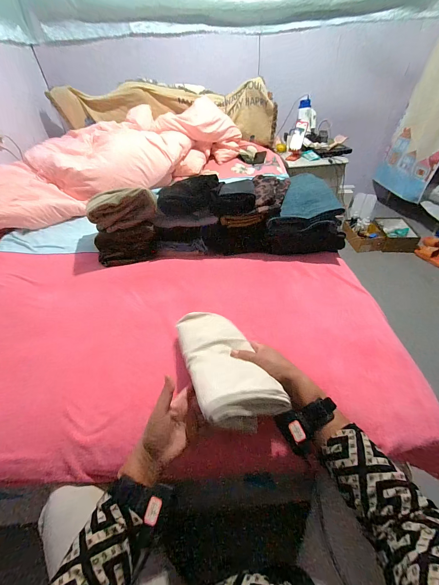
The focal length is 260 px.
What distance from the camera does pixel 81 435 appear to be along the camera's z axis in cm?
49.2

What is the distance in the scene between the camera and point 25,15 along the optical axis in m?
1.472

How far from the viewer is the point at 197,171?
1605mm

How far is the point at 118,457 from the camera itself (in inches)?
18.57

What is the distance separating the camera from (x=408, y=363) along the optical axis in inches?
22.36

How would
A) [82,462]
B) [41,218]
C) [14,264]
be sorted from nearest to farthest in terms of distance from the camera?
[82,462]
[14,264]
[41,218]

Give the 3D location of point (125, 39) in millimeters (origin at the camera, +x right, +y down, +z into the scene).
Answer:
(-613, -1642, 1669)

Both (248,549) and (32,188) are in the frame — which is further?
(32,188)

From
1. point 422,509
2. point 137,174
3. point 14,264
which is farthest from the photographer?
point 137,174

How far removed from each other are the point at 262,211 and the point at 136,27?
1.729 metres

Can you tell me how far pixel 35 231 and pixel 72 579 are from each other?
1.169m

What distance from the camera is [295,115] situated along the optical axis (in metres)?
1.840

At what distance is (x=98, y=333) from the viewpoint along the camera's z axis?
0.691 meters

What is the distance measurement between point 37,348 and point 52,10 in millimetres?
2044

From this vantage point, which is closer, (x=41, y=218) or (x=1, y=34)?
(x=41, y=218)

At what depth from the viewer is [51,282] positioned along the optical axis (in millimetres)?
858

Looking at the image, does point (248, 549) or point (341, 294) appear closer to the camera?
point (248, 549)

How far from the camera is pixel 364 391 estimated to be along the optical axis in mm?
508

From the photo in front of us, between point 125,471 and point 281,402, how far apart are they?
10.07 inches

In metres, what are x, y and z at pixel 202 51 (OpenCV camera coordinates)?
(-0.112, -1.611, 1.718)

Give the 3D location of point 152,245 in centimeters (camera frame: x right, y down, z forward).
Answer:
(-24.5, -17.1, 94.1)

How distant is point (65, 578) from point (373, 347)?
641 millimetres

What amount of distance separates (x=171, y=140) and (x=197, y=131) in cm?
25.6
